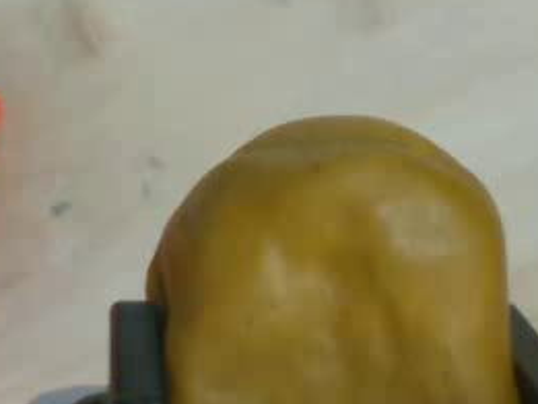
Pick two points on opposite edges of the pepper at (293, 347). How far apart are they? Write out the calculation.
Real size ≈ 4.1 cm
Opposite edges: (168, 359), (508, 327)
Size in pixels = √((508 − 168)² + (359 − 327)²) = 342 px
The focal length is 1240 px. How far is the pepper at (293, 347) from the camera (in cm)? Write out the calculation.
Distance = focal length × real size / size in pixels = 1240 × 4.1 / 342 = 14.9 cm
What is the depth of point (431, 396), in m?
0.14
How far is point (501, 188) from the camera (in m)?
0.33
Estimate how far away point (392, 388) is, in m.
0.15
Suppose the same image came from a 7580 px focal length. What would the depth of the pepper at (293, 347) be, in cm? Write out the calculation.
Distance = focal length × real size / size in pixels = 7580 × 4.1 / 342 = 90.9 cm
